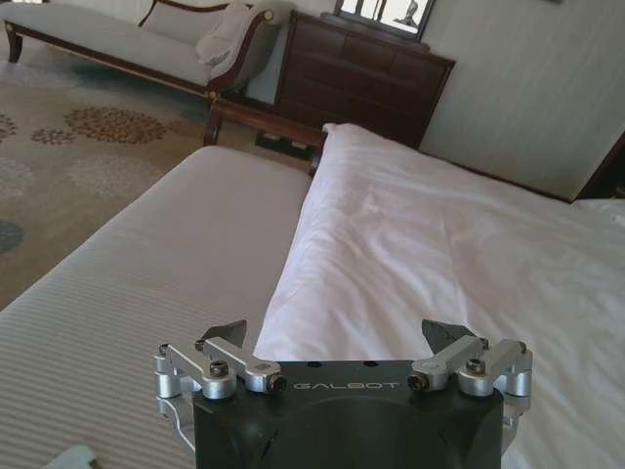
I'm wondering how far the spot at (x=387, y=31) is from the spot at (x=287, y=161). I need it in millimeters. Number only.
1309
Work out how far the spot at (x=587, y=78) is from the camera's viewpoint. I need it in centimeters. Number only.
289.7
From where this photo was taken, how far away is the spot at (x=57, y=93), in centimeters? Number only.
252.4
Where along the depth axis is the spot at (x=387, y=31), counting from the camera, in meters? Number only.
2.903
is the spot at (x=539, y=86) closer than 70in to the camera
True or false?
false
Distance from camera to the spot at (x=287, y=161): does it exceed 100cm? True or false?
true
